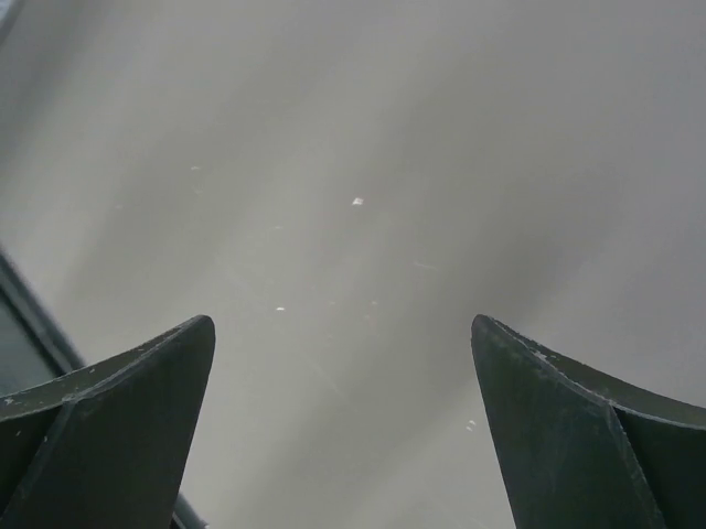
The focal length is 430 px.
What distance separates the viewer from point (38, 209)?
0.451 m

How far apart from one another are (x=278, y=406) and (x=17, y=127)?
0.417 m

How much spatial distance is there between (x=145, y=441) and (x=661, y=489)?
0.328 feet

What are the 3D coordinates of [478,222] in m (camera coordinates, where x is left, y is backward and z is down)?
(-0.088, -0.302, -0.032)

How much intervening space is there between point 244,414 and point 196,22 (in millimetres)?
348

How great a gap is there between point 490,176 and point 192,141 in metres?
0.257

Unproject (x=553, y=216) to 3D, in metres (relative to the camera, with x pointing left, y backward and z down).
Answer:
(-0.134, -0.287, -0.034)

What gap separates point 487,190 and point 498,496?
21.3 centimetres

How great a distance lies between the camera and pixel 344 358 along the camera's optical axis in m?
0.334

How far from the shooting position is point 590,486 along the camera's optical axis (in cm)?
7.8

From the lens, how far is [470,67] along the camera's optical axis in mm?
306

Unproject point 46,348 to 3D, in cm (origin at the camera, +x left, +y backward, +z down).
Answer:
(31.8, -44.3, 8.4)

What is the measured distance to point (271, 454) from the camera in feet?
1.166

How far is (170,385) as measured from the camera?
0.113 meters

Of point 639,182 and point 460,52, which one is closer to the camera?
point 639,182

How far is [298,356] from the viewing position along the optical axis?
0.348m

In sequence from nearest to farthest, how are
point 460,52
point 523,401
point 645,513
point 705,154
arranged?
point 645,513
point 523,401
point 705,154
point 460,52

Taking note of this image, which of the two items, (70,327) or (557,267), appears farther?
(70,327)

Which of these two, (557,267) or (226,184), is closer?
(557,267)

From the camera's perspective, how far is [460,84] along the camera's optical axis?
30.8 cm

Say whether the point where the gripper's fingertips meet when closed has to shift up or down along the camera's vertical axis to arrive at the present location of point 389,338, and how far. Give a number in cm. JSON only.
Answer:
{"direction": "down", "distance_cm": 3.3}

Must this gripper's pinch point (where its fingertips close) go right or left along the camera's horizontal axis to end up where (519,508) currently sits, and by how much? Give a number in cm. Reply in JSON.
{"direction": "right", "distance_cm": 4.6}

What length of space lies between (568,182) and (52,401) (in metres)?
0.297

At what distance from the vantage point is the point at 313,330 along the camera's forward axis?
343 millimetres

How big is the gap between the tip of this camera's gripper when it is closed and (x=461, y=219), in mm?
185

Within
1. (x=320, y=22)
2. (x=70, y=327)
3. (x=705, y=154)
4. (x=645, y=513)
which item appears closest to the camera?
(x=645, y=513)

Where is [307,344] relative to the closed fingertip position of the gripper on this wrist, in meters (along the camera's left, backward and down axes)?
(0.033, -0.196, 0.041)
